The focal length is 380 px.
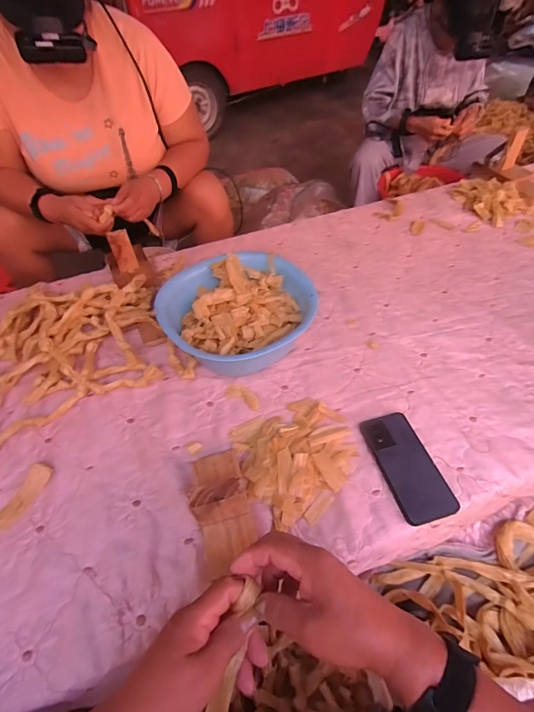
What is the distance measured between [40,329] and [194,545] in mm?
519

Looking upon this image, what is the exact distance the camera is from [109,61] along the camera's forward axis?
772 mm

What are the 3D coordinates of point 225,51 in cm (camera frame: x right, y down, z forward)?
(-21.9, -160.9, 198.2)

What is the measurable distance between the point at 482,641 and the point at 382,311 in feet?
2.072

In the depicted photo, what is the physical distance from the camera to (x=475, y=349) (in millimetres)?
711

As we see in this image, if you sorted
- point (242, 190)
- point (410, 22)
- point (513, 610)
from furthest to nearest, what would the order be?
point (242, 190) → point (410, 22) → point (513, 610)

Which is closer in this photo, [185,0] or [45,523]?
[45,523]

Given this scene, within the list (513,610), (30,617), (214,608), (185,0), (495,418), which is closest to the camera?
(214,608)

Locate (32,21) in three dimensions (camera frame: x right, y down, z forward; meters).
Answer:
(-0.378, -0.539, 0.605)

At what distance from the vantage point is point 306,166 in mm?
2239

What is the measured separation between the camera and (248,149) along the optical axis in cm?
232.1

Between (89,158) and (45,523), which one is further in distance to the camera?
(89,158)

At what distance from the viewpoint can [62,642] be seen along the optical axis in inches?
17.43

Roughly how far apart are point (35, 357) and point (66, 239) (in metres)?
0.528

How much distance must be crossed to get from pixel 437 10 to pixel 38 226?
128.7 cm

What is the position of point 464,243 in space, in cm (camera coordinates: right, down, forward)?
(48.3, -27.4, 91.7)

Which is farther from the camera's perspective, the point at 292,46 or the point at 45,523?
the point at 292,46

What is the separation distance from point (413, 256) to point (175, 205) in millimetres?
640

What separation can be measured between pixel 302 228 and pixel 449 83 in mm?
781

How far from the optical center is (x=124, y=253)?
0.804 m

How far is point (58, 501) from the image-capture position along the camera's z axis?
55.4cm

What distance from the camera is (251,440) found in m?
0.599

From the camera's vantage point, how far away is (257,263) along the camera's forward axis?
2.485ft
